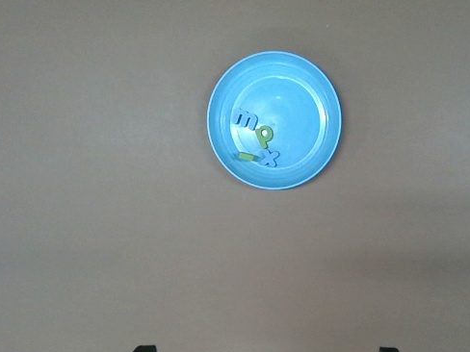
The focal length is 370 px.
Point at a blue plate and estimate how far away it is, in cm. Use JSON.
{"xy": [306, 88], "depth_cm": 55.2}
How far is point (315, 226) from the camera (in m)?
0.598
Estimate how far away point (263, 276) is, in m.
0.615
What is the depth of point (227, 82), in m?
0.550
